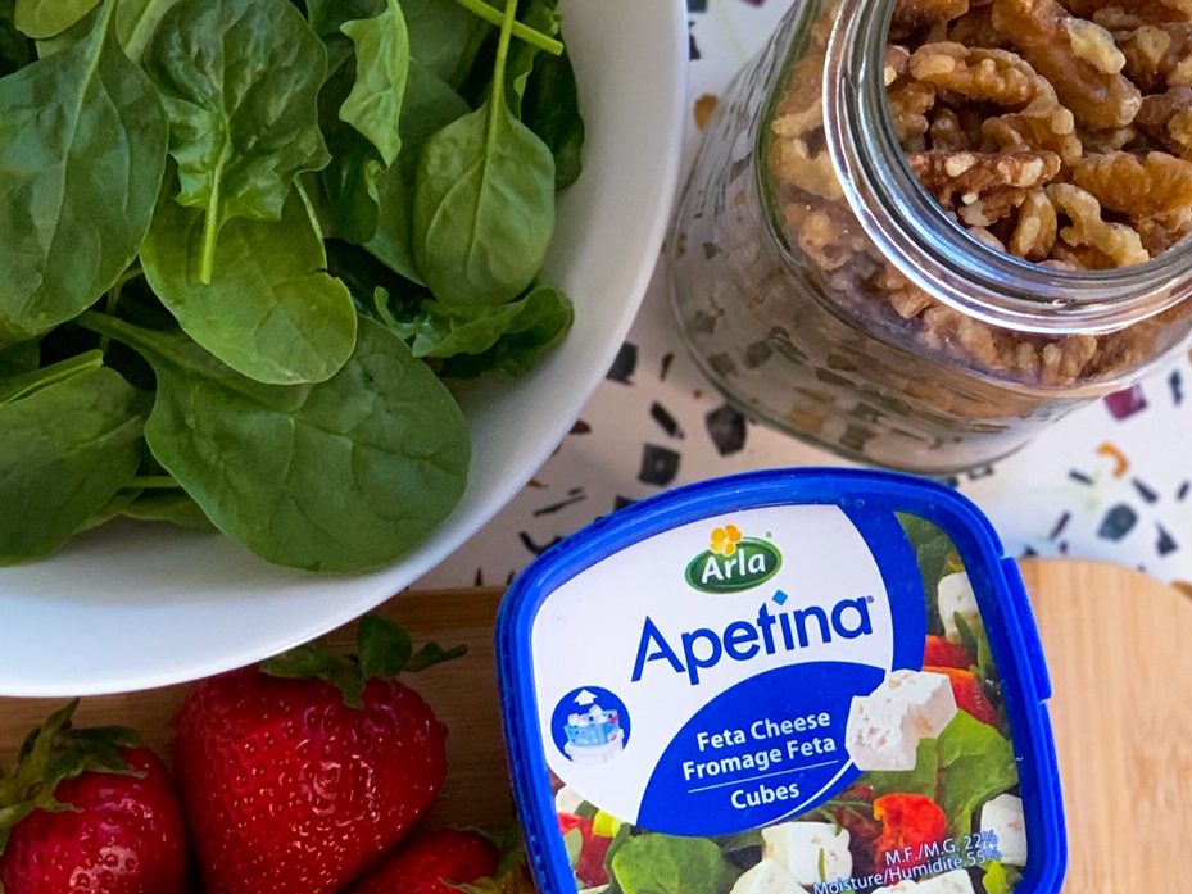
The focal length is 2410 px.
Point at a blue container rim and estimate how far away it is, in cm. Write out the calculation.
Pixel: (1016, 703)
Edges: (517, 799), (1048, 686)
Size in the image = sqrt((1048 - 517)^2 + (799 - 686)^2) = 543 px
True size: about 10.5 cm
Depth = focal length * true size / size in the image = 2410 * 10.5 / 543 = 46.6 cm
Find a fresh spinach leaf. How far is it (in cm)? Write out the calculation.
Pixel: (308, 449)
Edges: (84, 323), (462, 489)
Size in the image = sqrt((462 - 84)^2 + (489 - 323)^2) = 413 px
True size: about 7.7 cm
Depth = focal length * true size / size in the image = 2410 * 7.7 / 413 = 44.9 cm
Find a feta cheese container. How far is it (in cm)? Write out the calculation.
Pixel: (782, 744)
Edges: (515, 754), (1050, 733)
Size in the image = sqrt((1050 - 515)^2 + (754 - 733)^2) = 535 px
True size: about 10.5 cm
Depth = focal length * true size / size in the image = 2410 * 10.5 / 535 = 47.3 cm
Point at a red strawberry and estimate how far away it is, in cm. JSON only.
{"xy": [306, 768], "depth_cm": 48.5}
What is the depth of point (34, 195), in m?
0.42
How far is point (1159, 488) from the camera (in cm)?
54.7
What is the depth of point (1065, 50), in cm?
44.2
